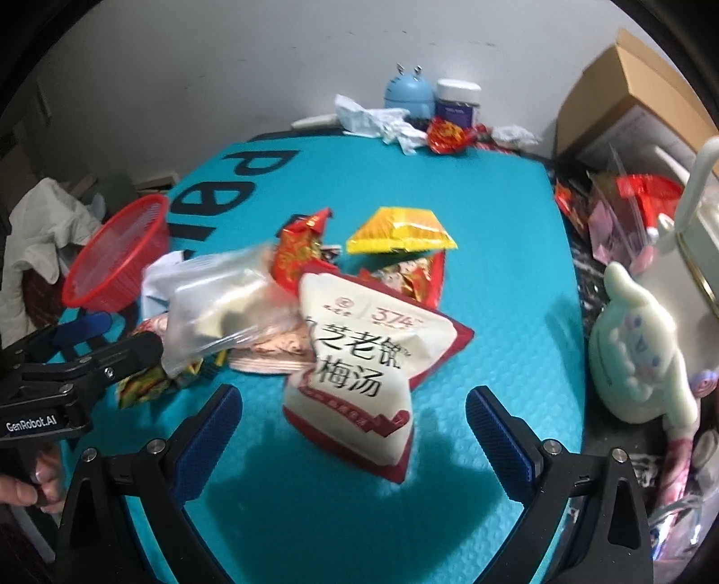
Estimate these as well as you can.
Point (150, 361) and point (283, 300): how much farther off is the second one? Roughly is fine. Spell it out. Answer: thirty-nine millimetres
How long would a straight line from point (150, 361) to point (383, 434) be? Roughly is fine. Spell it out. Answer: one hundred twenty-one millimetres
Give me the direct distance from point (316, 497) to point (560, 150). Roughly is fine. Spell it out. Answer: five hundred sixteen millimetres
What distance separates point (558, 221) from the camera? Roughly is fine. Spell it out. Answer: two hundred seventeen millimetres
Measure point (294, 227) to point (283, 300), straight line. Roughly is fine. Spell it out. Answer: fifty-seven millimetres
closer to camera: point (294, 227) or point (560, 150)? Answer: point (294, 227)
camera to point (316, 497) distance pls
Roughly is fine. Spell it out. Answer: one hundred twenty-five millimetres
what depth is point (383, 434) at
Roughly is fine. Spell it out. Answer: one hundred eleven millimetres
